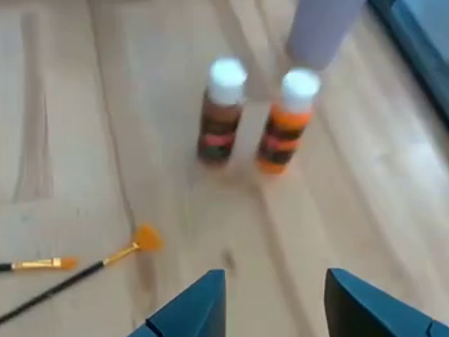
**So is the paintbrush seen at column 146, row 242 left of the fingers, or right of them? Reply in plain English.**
In this image, the paintbrush seen at column 146, row 242 sits on the gripper's left.

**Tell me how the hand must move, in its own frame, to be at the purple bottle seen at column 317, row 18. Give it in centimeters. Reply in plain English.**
The hand-frame displacement from the fingertips to the purple bottle seen at column 317, row 18 is 6.3 centimeters to the right, 9.8 centimeters up and 37.5 centimeters forward.

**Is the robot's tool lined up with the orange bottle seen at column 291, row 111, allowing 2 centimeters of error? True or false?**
False

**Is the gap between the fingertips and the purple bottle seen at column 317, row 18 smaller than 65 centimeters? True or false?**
True

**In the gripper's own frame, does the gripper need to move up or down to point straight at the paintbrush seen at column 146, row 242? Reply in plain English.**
To aim directly at the paintbrush seen at column 146, row 242, the end effector must shift, in its own frame, down.

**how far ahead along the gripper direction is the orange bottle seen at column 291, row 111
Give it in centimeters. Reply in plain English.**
Looking down the gripper's axis, the fingertips are behind the orange bottle seen at column 291, row 111 by 24.0 centimeters.

